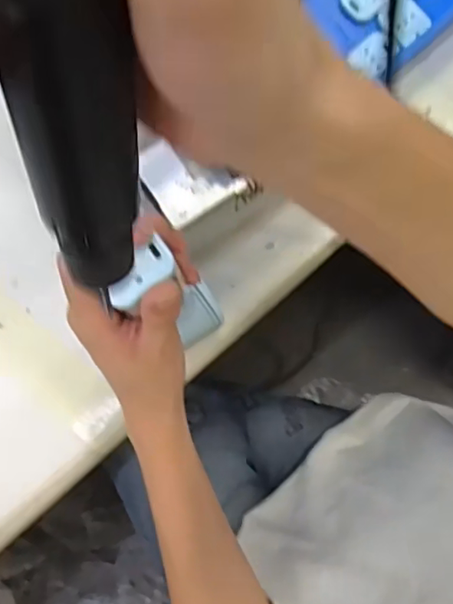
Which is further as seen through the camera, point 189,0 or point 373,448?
point 373,448

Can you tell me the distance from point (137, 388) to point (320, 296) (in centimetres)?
72.8

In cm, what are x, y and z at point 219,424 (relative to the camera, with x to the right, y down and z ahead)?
(-0.7, 12.3, 55.1)

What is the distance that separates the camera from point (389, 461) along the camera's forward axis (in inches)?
18.00

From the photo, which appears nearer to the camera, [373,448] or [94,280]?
[94,280]

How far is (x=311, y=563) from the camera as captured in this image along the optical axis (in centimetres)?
43.8

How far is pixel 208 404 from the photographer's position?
1.846ft

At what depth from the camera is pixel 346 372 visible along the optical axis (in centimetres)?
122.3

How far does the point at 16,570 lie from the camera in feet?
3.454

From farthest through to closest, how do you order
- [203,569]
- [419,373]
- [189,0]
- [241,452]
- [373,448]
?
[419,373] → [241,452] → [373,448] → [203,569] → [189,0]

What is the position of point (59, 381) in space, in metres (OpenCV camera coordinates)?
(-0.134, 0.066, 0.452)

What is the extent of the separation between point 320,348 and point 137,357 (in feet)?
2.648

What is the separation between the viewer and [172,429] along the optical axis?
1.149 ft

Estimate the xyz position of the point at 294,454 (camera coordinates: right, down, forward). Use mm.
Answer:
(70, 159, 572)

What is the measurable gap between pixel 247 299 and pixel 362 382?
0.828m

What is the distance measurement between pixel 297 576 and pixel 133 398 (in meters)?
0.216

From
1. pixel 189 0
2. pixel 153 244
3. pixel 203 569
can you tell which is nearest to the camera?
pixel 189 0

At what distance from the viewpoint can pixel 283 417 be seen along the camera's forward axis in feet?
1.943

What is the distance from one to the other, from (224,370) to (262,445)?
58.9cm

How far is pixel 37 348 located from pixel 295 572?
10.80 inches

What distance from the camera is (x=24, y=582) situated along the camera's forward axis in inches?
41.34

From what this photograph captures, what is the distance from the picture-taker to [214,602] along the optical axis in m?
0.363

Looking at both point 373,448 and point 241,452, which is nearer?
point 373,448
